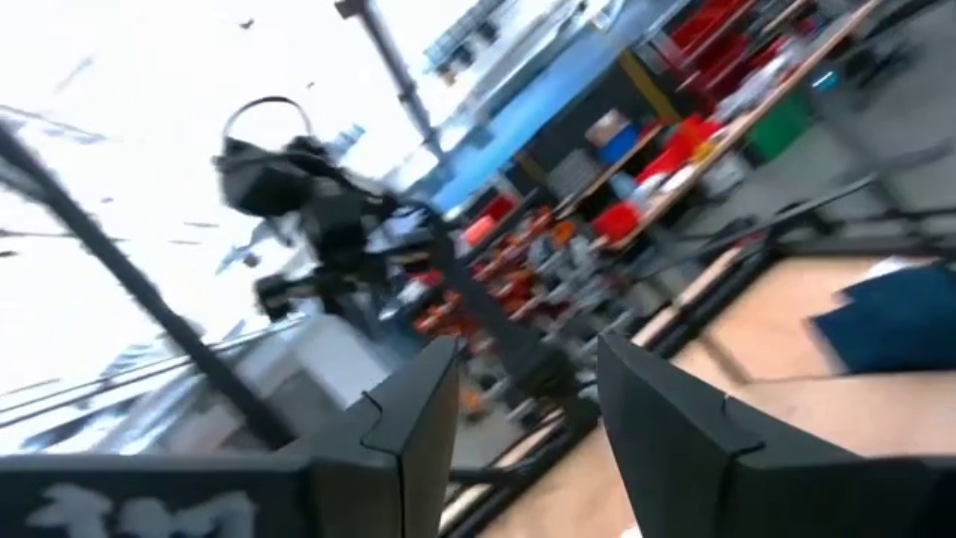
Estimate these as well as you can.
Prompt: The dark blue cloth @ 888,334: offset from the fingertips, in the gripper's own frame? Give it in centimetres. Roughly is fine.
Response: The gripper should go 27 cm right, 10 cm down and 20 cm forward.

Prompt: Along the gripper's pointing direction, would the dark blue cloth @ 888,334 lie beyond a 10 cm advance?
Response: yes

